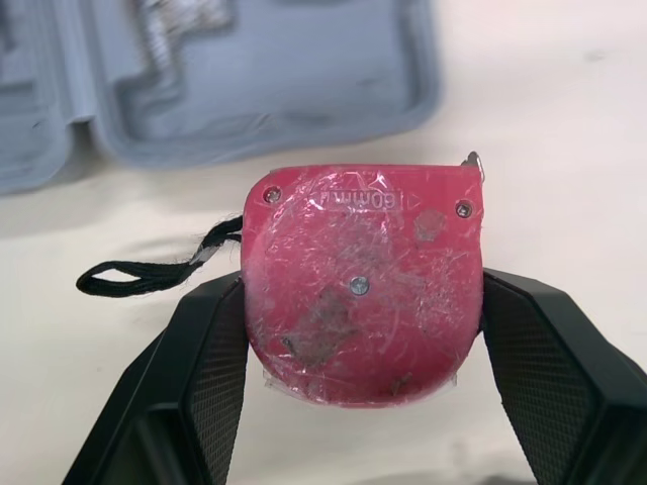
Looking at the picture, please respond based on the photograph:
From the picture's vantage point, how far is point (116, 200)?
0.484 ft

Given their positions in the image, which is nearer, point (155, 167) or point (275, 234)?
point (275, 234)

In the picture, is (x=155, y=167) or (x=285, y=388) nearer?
(x=285, y=388)

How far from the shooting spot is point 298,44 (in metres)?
0.15

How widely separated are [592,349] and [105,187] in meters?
0.16

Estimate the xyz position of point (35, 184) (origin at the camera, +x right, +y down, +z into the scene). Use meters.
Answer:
(-0.098, -0.021, 0.131)

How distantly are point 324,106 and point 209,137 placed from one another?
44 millimetres

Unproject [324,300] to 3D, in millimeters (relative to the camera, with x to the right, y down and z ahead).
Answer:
(-1, 13, 90)

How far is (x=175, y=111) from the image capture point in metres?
0.14

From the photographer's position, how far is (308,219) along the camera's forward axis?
0.09 metres

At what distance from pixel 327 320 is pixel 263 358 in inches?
0.68

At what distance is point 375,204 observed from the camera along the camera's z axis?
0.09m

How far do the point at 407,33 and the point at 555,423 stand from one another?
0.14m

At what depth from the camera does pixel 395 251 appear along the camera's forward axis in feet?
0.30

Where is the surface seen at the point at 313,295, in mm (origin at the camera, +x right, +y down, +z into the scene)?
(-3, 11, 90)

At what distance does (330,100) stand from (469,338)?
0.10m

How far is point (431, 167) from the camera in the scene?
94 millimetres

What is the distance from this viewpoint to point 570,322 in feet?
0.23

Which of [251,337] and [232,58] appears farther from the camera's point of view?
[232,58]

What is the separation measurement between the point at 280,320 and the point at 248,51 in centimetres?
10.7

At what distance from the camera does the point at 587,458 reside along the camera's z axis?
0.06 meters
